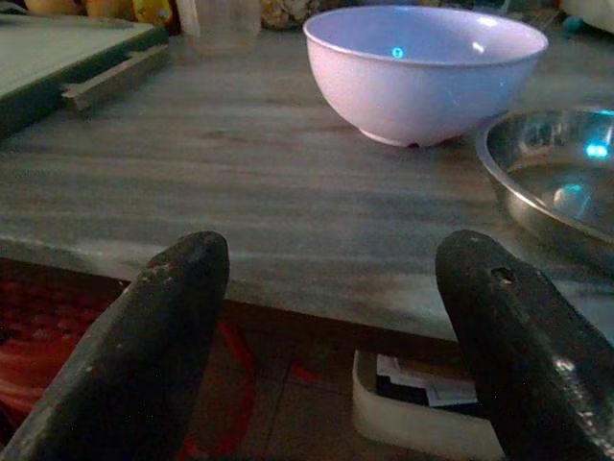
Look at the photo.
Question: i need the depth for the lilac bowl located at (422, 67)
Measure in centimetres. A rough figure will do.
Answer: approximately 19 cm

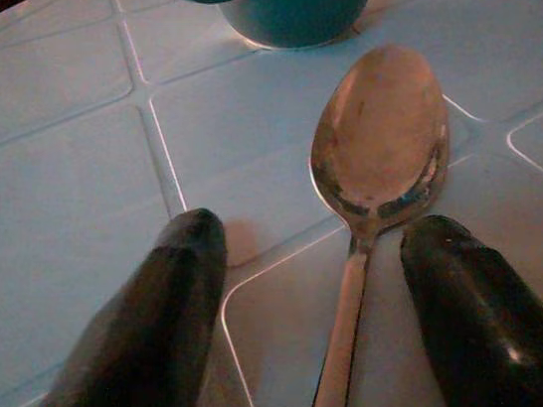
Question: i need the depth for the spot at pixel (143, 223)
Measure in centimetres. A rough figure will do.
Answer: approximately 13 cm

